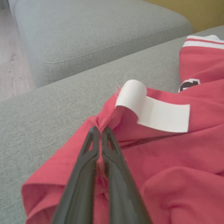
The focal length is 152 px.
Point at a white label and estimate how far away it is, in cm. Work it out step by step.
Location: (155, 112)
Endpoints: (119, 93), (188, 125)
Size in pixels = sqrt((188 - 119)^2 + (125 - 93)^2) = 76 px
Actual size: about 5.5 cm
Distance = focal length * actual size / size in pixels = 152 * 5.5 / 76 = 11.0 cm
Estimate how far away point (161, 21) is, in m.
0.470
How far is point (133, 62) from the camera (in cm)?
27.4
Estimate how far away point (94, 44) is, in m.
0.417
